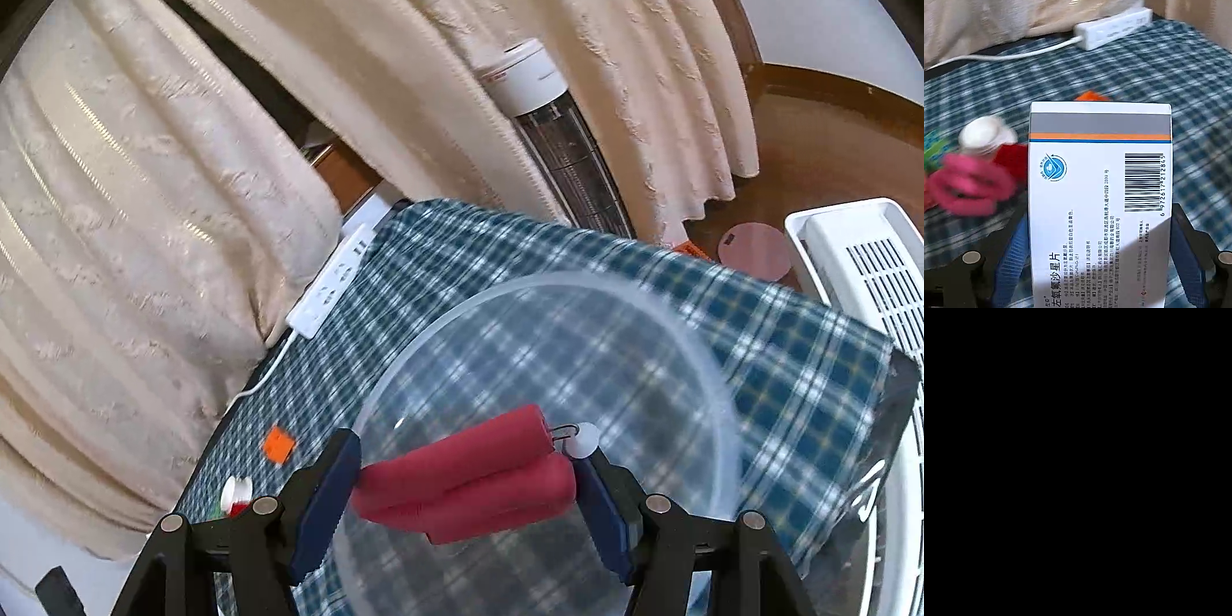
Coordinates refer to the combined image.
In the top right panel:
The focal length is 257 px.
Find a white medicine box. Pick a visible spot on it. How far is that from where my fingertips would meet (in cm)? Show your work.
Where the fingertips would meet: at (1097, 206), depth ≈ 13.1 cm
White medicine box: at (1099, 203), depth ≈ 10.4 cm
Ahead = object depth - fingertip depth = 10.4 - 13.1 = -2.7 cm
Right of the fingertips ≈ 0.1 cm
Down from the fingertips ≈ -0.8 cm
Straight-line distance = sqrt(ahead^2 + right^2 + down^2) = sqrt((-2.7)^2 + 0.1^2 + (-0.8)^2) = 2.8 cm
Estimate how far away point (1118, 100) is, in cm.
32.1
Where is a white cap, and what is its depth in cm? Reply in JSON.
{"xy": [985, 134], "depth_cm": 25.0}
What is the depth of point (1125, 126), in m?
0.109
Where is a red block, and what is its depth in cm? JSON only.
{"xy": [1011, 158], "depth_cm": 22.6}
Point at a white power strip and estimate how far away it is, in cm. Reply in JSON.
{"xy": [1113, 29], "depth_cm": 43.8}
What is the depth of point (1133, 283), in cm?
9.8
